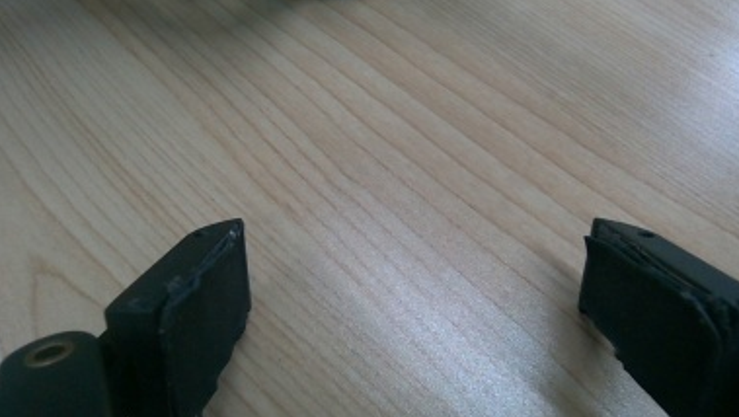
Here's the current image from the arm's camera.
Operator: distance from camera to point 539,178 in millimetres? Roughly is fine.
Robot: 119mm
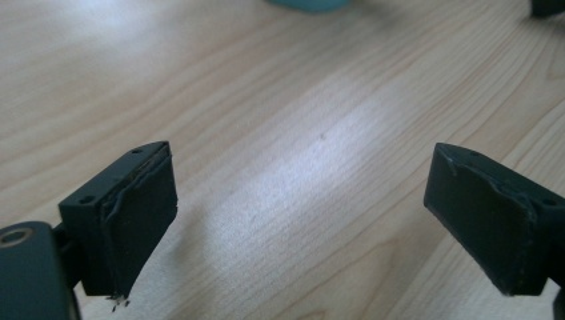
Operator: distance from camera to point 263,292 in millimetres? Roughly is fine.
Robot: 104mm
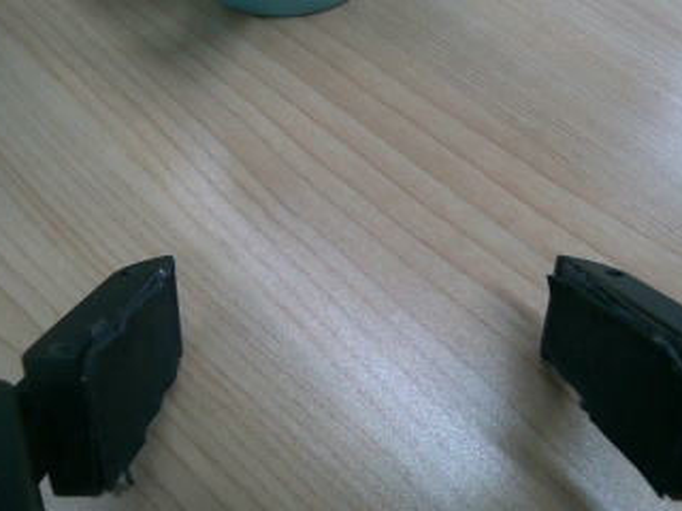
Operator: distance from camera to point 423,101 in millimetres? Roughly is fine.
Robot: 140mm
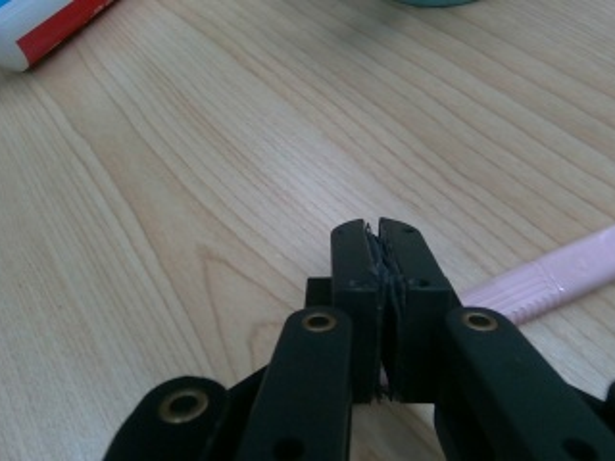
Operator: distance from camera to point 54,337 in millimetres? Roughly is fine.
Robot: 128mm
